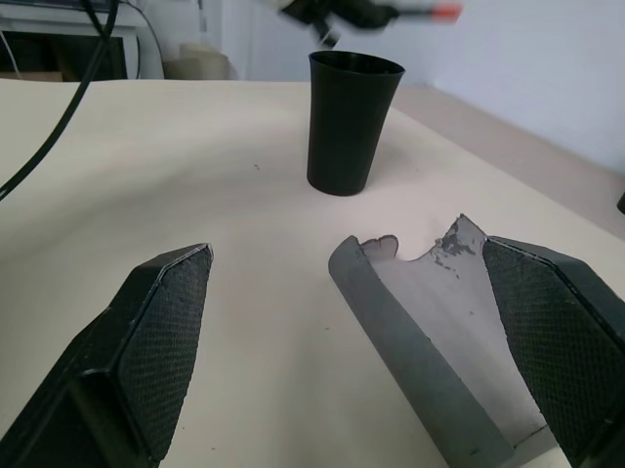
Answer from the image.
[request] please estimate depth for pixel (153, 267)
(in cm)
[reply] 8
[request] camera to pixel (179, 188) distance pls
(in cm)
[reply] 33
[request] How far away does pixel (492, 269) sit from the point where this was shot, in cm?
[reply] 10
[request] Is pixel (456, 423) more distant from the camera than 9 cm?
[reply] yes
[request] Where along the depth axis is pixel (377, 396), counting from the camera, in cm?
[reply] 19
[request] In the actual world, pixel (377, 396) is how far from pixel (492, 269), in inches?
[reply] 5
